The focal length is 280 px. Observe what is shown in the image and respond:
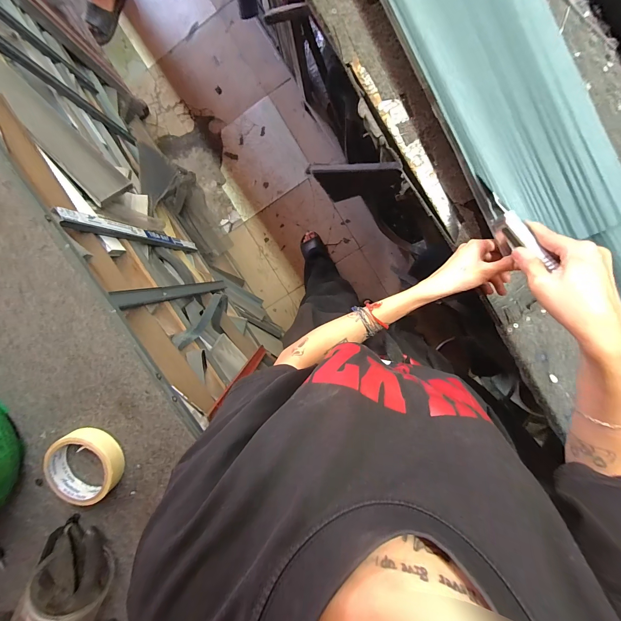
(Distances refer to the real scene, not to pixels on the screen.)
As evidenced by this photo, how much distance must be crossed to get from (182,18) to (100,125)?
84.8 cm

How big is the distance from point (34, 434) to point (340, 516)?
44.8 centimetres

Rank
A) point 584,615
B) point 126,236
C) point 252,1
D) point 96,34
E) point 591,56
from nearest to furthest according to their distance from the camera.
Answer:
point 584,615 → point 591,56 → point 126,236 → point 252,1 → point 96,34

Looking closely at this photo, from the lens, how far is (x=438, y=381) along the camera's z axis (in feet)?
1.09

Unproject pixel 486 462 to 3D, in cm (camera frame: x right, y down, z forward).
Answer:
(13.8, 11.9, 22.1)

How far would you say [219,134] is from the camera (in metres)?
1.27

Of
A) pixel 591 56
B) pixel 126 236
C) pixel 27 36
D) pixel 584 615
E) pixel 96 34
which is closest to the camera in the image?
pixel 584 615

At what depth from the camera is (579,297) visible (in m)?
0.26

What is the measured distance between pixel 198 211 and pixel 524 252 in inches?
45.41

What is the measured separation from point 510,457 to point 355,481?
0.14 meters

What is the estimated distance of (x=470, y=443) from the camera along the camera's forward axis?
0.23 meters

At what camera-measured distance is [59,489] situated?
0.36 m

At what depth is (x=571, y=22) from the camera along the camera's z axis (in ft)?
1.20

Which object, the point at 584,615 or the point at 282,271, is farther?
the point at 282,271

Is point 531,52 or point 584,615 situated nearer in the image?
point 584,615

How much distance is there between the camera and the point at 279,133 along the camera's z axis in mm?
1255

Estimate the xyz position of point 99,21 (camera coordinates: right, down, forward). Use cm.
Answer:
(-88.0, -120.3, 117.4)

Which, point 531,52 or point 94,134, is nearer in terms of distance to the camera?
point 531,52

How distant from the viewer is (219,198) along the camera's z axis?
1.30m

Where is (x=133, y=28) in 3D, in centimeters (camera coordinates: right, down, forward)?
(-76.2, -121.7, 121.6)

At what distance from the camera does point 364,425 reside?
0.23 m

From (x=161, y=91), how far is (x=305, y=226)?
0.88 m

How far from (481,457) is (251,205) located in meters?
1.32
